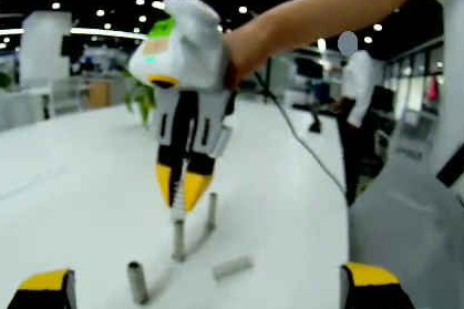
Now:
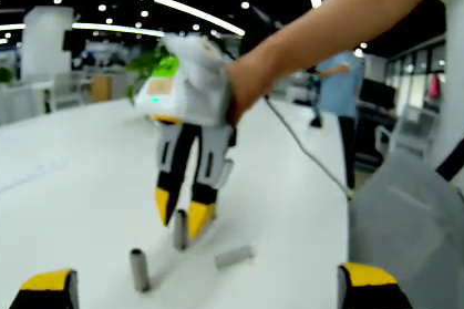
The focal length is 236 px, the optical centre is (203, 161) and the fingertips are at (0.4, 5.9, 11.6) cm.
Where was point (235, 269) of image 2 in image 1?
[233, 279]
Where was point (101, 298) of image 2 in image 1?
out of view
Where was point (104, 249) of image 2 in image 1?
[103, 258]
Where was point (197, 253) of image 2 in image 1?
[195, 264]
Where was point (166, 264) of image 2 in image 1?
[164, 275]
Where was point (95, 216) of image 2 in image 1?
[93, 226]
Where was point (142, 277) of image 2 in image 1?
[140, 289]
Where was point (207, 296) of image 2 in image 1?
[206, 307]
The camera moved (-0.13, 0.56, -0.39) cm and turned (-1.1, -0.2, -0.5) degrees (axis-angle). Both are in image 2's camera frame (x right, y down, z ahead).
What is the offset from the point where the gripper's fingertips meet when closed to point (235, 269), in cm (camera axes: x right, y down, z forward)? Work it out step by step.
In image 1: (233, 279)
Lens distortion: too large to triangulate
Estimated depth: about 25.6 cm
Right of the camera: about 3.7 cm
Down from the camera: about 12.7 cm
From the fingertips = (right, down, depth) - fingertips = (3.7, 12.7, 25.6) - (0.4, 5.9, 11.6) = (3.3, 6.8, 14.0) cm
Between the fingers? no
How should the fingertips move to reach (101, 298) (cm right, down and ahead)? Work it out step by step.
In image 1: out of view, so can't triangulate
Estimated depth: about 19.6 cm
Right of the camera: about -10.5 cm
Down from the camera: about 14.1 cm
From the fingertips = (right, down, depth) - fingertips = (-10.5, 14.1, 19.6) - (0.4, 5.9, 11.6) = (-10.9, 8.2, 8.0) cm
Between the fingers? no
